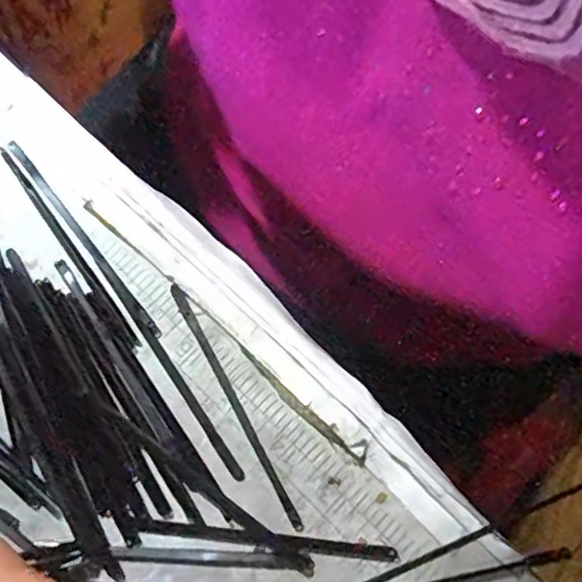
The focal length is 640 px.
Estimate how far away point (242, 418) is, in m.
0.24
